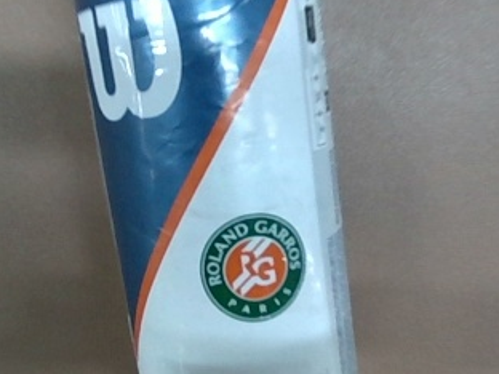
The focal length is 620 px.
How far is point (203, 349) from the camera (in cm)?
17.2
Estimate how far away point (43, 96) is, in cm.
22.5
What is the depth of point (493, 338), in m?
0.254
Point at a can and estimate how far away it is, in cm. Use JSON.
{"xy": [199, 13], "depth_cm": 15.1}
